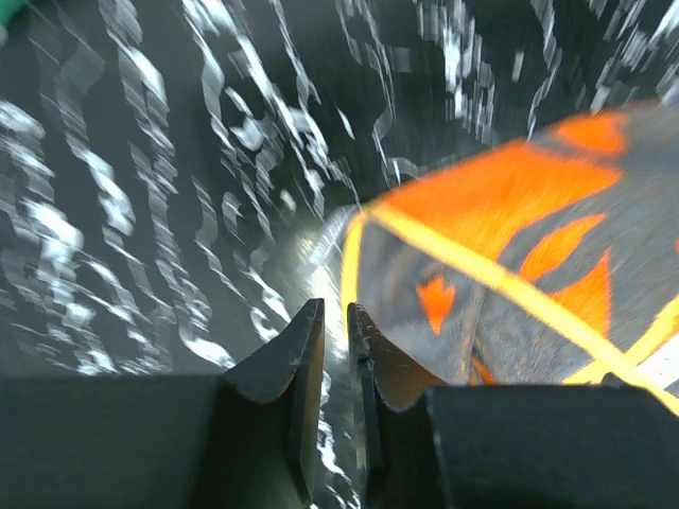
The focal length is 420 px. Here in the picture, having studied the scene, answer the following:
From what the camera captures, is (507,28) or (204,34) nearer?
(507,28)

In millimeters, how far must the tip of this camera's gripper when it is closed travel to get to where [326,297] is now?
121

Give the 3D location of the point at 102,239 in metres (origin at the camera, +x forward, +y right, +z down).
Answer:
(0.286, -0.166, -0.013)

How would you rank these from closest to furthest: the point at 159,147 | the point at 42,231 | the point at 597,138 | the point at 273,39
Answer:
the point at 597,138
the point at 273,39
the point at 159,147
the point at 42,231

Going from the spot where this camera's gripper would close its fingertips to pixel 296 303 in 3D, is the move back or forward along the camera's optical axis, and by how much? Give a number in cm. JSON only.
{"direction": "forward", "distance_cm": 12.5}

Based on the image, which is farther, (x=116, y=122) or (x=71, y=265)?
(x=71, y=265)

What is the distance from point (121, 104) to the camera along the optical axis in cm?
26.6

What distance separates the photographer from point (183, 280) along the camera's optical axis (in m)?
0.283

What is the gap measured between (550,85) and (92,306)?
33.1 cm

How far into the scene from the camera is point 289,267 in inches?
10.63

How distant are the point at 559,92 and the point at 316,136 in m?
0.140

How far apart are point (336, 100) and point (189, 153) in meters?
0.101

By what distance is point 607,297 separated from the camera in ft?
0.721

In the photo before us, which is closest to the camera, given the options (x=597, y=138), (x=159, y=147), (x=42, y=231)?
(x=597, y=138)

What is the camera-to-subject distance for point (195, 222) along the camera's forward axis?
0.273 metres

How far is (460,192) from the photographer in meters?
0.225

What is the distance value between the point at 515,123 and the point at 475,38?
0.052 metres

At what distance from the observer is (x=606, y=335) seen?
0.223 m

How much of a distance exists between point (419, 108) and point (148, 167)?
0.584 ft

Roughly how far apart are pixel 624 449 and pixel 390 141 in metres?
0.231

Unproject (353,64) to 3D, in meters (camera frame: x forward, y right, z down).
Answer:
(0.241, 0.007, -0.114)

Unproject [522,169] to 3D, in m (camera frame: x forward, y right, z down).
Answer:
(0.222, 0.098, -0.048)

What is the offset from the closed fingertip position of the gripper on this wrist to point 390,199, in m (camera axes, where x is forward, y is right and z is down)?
(0.080, 0.030, -0.052)

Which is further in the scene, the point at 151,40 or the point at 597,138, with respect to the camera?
the point at 151,40

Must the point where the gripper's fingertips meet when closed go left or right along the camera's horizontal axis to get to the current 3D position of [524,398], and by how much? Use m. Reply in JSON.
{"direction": "right", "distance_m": 0.017}

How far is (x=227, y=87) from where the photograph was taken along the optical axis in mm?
254

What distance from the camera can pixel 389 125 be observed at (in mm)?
245
